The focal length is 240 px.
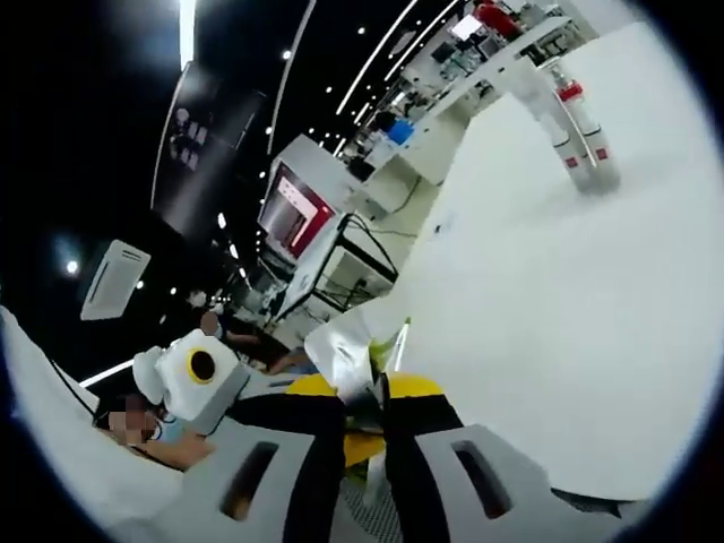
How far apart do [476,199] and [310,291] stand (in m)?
0.407

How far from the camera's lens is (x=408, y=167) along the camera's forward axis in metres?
3.759

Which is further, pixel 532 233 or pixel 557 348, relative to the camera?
pixel 532 233

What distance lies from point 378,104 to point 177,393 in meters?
6.106

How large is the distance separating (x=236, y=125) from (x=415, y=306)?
0.623m

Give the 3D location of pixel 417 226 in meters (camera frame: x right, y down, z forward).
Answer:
(0.635, -0.475, 2.750)

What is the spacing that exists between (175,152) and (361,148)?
5.096 meters

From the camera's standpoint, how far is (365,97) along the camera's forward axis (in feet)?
15.242

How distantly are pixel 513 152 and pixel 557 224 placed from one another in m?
0.299

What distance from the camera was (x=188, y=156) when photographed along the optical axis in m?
0.536

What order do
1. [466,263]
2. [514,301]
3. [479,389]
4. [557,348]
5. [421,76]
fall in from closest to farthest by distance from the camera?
[557,348] → [479,389] → [514,301] → [466,263] → [421,76]

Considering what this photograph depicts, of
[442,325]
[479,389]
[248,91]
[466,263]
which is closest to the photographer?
[479,389]

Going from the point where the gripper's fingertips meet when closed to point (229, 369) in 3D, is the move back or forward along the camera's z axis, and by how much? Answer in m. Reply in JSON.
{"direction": "forward", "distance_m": 0.026}

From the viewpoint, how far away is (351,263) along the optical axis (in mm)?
2148

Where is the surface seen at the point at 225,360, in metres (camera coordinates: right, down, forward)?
(-0.109, 0.073, 0.155)

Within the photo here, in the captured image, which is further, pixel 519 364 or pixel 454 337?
pixel 454 337

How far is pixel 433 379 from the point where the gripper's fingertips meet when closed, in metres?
0.194

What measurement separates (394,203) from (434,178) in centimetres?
98.3

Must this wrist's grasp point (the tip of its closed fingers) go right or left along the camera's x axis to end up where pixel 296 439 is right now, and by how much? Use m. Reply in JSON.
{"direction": "left", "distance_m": 0.031}

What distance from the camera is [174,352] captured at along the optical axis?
0.402 feet

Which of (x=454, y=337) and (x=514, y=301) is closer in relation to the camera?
(x=514, y=301)

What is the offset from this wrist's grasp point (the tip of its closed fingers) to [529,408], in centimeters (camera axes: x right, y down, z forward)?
(13.8, 7.3, 2.0)

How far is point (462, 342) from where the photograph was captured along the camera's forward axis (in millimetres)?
281

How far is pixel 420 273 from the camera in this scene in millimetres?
490

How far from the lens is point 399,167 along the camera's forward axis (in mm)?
3705

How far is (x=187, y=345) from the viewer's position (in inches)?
5.24

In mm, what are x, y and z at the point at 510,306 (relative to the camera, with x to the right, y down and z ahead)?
(176, 47, 247)
